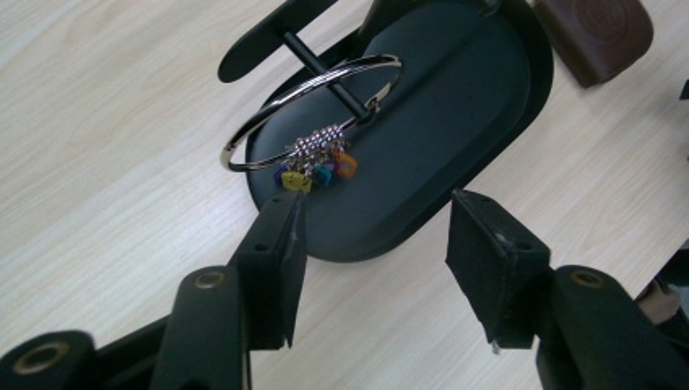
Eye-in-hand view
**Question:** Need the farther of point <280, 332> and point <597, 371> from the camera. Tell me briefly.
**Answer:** Point <280, 332>, I'd say.

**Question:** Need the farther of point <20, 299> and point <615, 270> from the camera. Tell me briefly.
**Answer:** Point <615, 270>, I'd say.

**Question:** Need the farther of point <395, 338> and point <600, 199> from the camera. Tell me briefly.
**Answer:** Point <600, 199>, I'd say.

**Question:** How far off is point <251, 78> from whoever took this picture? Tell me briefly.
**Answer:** Roughly 11.4 in from the viewpoint.

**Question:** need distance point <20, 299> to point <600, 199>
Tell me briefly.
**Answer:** Straight line: 19.4 in.

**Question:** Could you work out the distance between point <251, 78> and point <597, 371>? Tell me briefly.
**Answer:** It's about 11.5 in.

